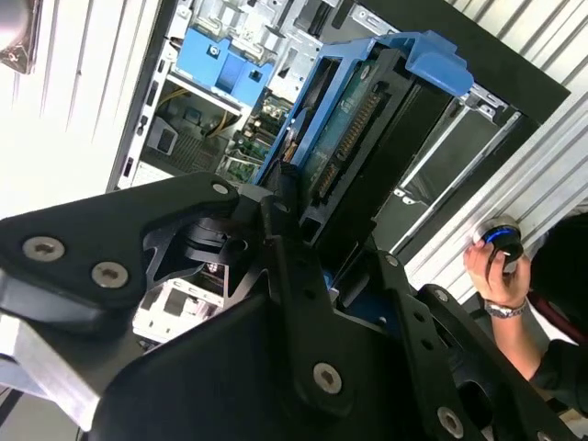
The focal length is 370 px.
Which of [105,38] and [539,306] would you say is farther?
[539,306]

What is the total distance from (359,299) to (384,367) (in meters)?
0.038

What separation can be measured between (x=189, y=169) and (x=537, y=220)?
571 millimetres

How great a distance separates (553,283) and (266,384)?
1044 mm

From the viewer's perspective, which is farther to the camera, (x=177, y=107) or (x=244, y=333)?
(x=177, y=107)

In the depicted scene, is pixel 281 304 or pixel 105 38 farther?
pixel 105 38

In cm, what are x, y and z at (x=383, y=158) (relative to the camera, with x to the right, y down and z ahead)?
(2.9, -1.9, 11.4)

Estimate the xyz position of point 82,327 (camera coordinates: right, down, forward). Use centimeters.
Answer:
(-3.7, 1.9, 6.3)

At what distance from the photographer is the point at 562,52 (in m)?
0.470

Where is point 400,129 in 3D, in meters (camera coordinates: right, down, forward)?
(0.033, -0.027, 0.110)

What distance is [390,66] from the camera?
107 mm

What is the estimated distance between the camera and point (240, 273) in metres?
0.110

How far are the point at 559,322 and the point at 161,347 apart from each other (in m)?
1.219

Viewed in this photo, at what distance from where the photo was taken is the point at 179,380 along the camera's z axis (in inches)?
2.36

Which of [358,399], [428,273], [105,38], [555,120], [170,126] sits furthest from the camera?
[428,273]

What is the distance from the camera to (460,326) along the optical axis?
0.108 metres

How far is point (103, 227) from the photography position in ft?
0.250

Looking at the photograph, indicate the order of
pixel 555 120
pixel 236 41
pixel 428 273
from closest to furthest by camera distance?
pixel 236 41 < pixel 555 120 < pixel 428 273

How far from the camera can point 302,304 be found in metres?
0.078

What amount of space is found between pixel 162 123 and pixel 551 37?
493 mm

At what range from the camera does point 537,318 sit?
1.086 metres

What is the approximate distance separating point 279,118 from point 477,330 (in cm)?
44.3

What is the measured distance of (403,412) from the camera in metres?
0.072
